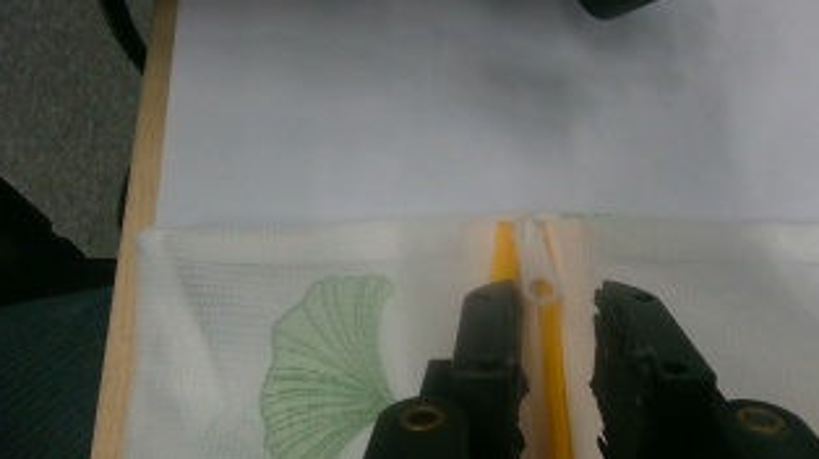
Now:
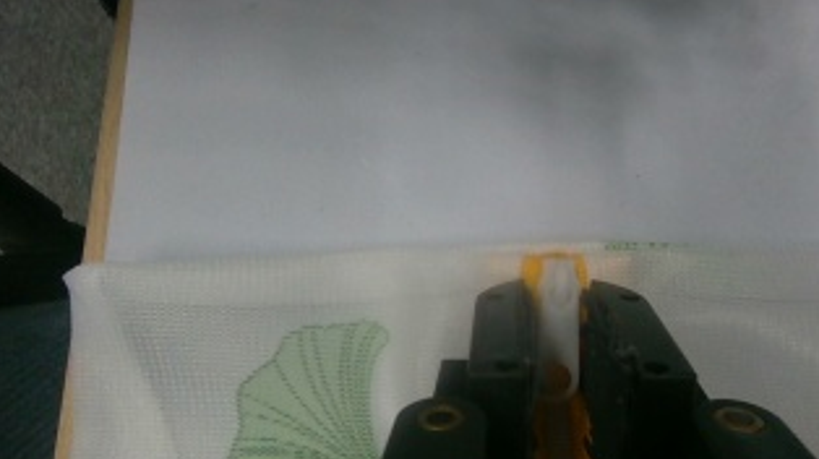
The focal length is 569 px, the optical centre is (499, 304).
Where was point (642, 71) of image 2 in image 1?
[591, 91]
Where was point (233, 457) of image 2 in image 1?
[268, 383]
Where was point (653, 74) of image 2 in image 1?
[599, 93]
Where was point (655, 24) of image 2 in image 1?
[600, 56]
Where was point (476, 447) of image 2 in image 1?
on the gripper
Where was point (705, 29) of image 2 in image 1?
[638, 61]
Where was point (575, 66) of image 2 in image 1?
[538, 86]
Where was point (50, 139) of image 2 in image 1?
[16, 164]
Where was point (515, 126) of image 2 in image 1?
[491, 130]
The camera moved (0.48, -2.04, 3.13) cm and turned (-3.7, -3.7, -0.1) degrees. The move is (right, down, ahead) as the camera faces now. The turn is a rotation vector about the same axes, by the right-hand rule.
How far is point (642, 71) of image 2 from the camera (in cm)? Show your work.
Match in image 1: (591, 91)
Lens distortion: small
With the camera's turn undone = (591, 91) rotated by (3.7, 3.7, 0.1) degrees = (633, 45)
Shift in y = 45 − 71 = -26 px
Pixels from centre = 45 − 304 = -259 px
Depth = (focal length × move down − pixels from centre × move ahead) / shift = (569 × (-2.04) − (-259) × 3.13) / (-26) = (-1160.76 − (-810.67)) / (-26) = -350.09 / (-26) = 13.5 cm
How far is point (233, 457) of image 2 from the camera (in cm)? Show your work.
Match in image 1: (268, 383)
Lens distortion: small
With the camera's turn undone = (268, 383) rotated by (3.7, 3.7, 0.1) degrees = (311, 344)
Shift in y = 344 − 457 = -113 px
Pixels from centre = 344 − 304 = 40 px
Depth = (focal length × move down − pixels from centre × move ahead) / shift = (569 × (-2.04) − 40 × 3.13) / (-113) = (-1160.76 − 125.2) / (-113) = -1285.96 / (-113) = 11.4 cm
